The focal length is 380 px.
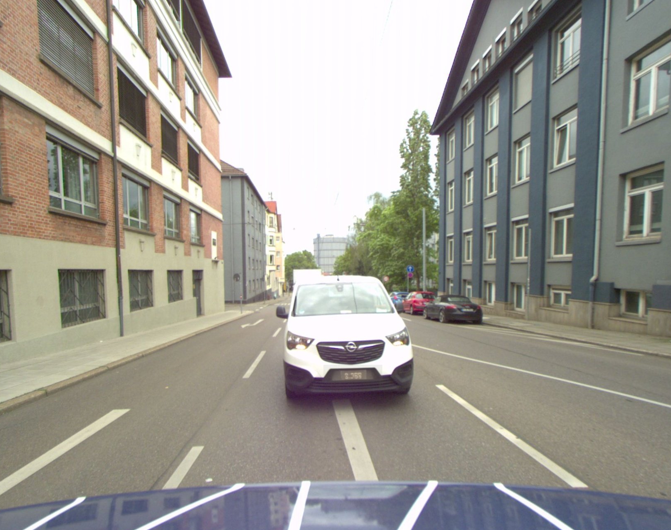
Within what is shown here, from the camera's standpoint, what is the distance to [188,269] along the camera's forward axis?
19761mm

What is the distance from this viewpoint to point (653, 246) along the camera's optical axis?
482 inches

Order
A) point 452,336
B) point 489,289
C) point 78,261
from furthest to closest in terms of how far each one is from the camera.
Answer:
1. point 489,289
2. point 452,336
3. point 78,261

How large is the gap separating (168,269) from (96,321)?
6006 millimetres

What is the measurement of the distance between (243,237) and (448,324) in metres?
27.4

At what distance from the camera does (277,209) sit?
76.7 meters

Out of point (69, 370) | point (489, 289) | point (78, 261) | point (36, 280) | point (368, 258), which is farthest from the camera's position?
point (368, 258)

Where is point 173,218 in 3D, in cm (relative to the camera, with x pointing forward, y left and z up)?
(1853, 822, 232)

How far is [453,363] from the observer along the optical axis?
837 cm

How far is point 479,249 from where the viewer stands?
23.5m

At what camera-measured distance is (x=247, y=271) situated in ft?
130

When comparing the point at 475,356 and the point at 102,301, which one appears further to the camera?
the point at 102,301

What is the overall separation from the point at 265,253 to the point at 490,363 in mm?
49519

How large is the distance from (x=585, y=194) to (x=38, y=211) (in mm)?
17615

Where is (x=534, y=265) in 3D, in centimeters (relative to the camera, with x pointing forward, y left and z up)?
(1790, -892, -8)

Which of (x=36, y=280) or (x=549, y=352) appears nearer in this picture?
(x=36, y=280)

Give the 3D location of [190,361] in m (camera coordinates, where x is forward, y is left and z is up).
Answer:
(9.04, 3.69, -2.44)

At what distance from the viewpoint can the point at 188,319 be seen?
19.4 meters

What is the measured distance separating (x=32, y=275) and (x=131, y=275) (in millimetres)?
5248

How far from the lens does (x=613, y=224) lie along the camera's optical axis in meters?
13.7

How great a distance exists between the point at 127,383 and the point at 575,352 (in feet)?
36.6

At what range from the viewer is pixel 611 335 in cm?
1316

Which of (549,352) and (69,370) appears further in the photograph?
(549,352)
